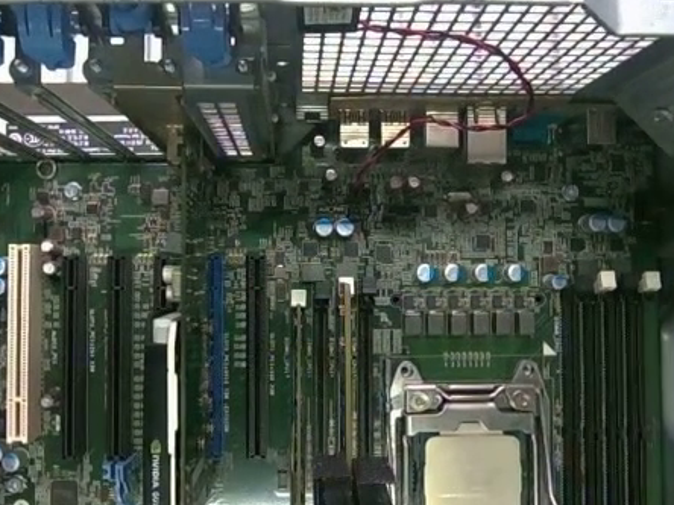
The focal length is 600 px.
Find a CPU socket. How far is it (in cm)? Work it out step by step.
Location: (468, 464)
Endpoints: (389, 448), (551, 446)
Apparent size = sqrt((551 - 389)^2 + (448 - 446)^2) = 162 px
Physical size ≈ 7.4 cm
Distance from the camera = focal length * physical size / apparent size = 600 * 7.4 / 162 = 27.4 cm
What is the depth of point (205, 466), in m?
0.24
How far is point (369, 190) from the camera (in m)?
0.27
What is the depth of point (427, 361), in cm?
27.4
